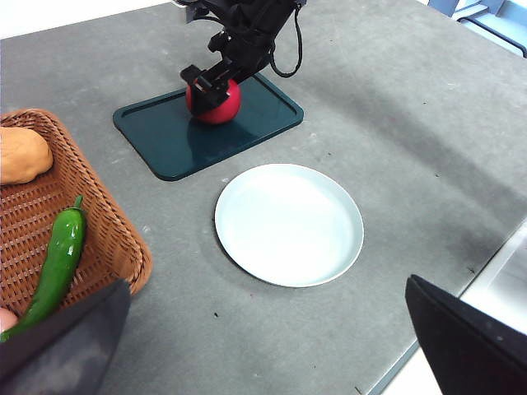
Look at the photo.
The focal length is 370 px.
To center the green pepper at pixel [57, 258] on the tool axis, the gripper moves 21 cm left and 11 cm down.
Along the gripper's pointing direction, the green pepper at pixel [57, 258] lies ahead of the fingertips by 22 cm.
